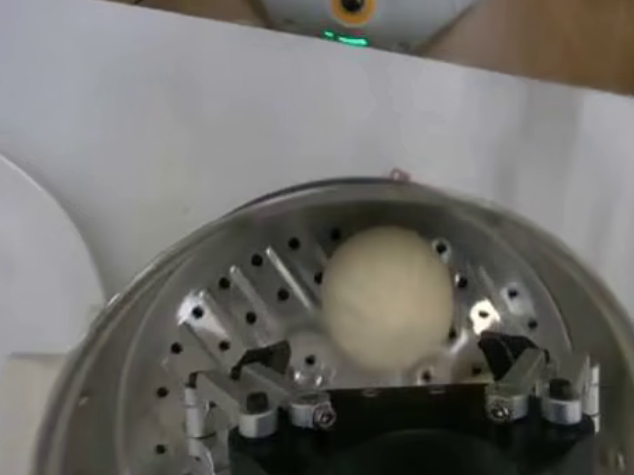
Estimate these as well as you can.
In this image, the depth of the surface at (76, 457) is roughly 24.0 cm.
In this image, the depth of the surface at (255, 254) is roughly 26.1 cm.
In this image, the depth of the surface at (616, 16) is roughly 111.6 cm.
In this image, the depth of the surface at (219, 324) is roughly 26.6 cm.
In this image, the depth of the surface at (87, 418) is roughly 24.2 cm.
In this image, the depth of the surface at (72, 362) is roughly 22.5 cm.
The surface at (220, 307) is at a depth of 26.5 cm.
